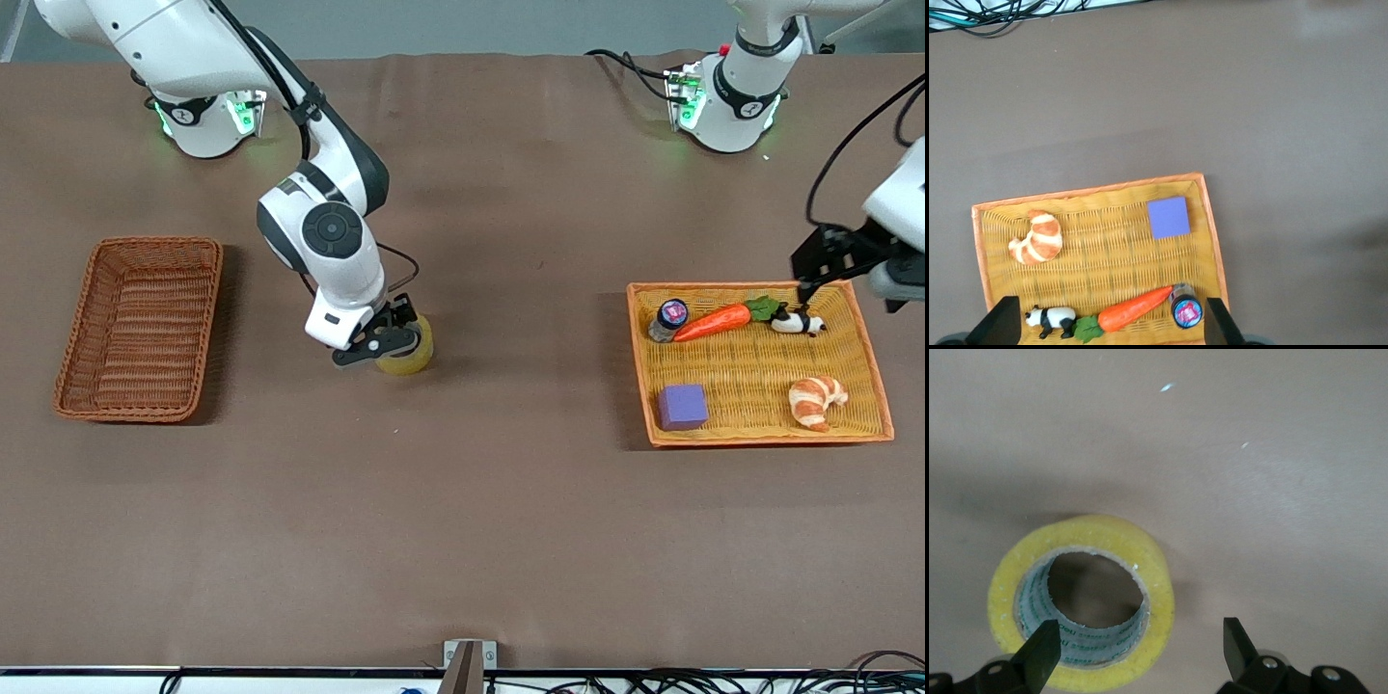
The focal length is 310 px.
**Question:** How far does the TCP still need to travel forward to reach the level of the tray near [981, 258]? Use a full sentence.
**Answer:** Moving straight along its axis, the tool tip reaches the level of the tray near [981, 258] after 0.354 metres.

**Question:** Must the jaws be moved left so they line up with the tray near [981, 258]?
**Answer:** yep

